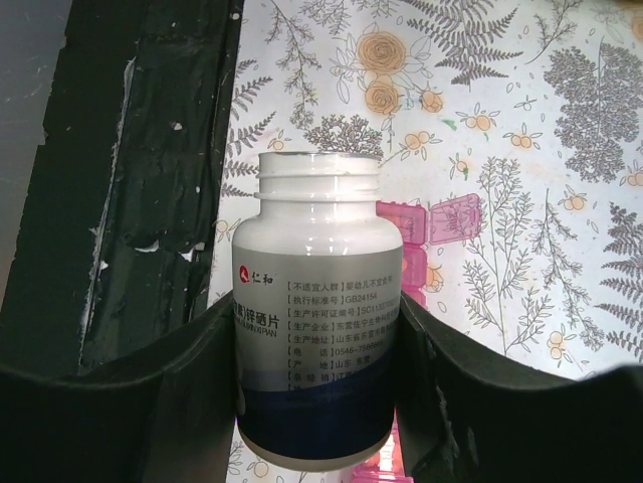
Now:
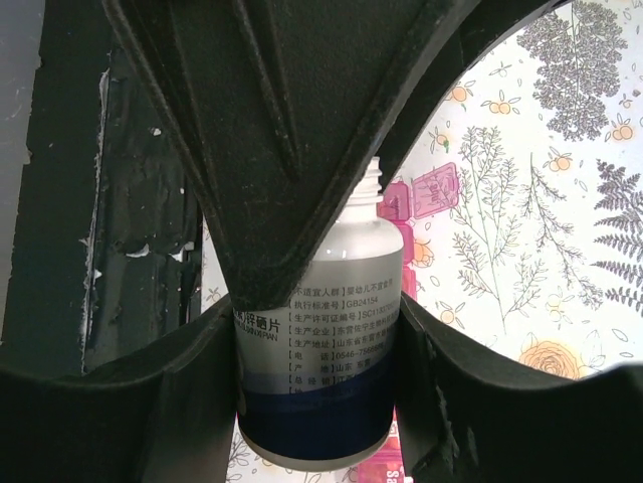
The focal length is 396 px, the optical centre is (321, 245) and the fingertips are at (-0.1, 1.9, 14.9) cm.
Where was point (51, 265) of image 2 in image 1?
[57, 251]
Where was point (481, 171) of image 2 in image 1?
[497, 202]
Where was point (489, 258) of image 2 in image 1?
[497, 289]
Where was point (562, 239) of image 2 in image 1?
[569, 278]
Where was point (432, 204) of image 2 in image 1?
[447, 231]
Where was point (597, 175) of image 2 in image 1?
[609, 218]
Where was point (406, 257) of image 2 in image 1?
[418, 281]
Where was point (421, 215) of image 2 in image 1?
[437, 242]
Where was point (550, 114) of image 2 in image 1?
[569, 152]
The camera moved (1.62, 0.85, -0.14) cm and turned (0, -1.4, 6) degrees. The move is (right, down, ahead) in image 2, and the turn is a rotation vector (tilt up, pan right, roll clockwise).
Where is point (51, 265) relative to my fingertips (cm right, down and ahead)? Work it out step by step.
Match in image 1: (57, 251)
Lens distortion: small
Corrected for the turn = (57, 251) rotated by (0, 1.4, -6) degrees = (73, 278)
Shift in x = 73 - 51 = 22 px
Pixels from centre = 73 - 321 = -248 px
Depth = (focal length · move right - pixels from centre · move ahead) / shift = (396 · 1.62 - (-248) · (-0.14)) / 22 = (641.52 - 34.72) / 22 = 606.8 / 22 = 27.6 cm
Right of the camera ≈ -19.1 cm
Down from the camera ≈ 1.4 cm
Offset = (right, down, depth) - fingertips = (-19.1, 1.4, 27.6) - (-0.1, 1.9, 14.9) = (-19.0, -0.5, 12.7) cm
If I closed now, would that point be between the fingertips? no
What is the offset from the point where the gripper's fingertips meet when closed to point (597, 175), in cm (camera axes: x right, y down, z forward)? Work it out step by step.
Match in image 1: (609, 218)
Lens distortion: small
Corrected for the turn = (609, 218) rotated by (0, 1.4, -6) degrees = (620, 186)
Shift in x = 620 - 597 = 23 px
Pixels from centre = 620 - 321 = 299 px
Depth = (focal length · move right - pixels from centre · move ahead) / shift = (396 · 1.62 - 299 · (-0.14)) / 23 = (641.52 - (-41.86)) / 23 = 683.38 / 23 = 29.7 cm
Right of the camera ≈ 20.9 cm
Down from the camera ≈ -5.3 cm
Offset = (right, down, depth) - fingertips = (20.9, -5.3, 29.7) - (-0.1, 1.9, 14.9) = (21.0, -7.2, 14.8) cm
If I closed now, would that point be between the fingertips? no
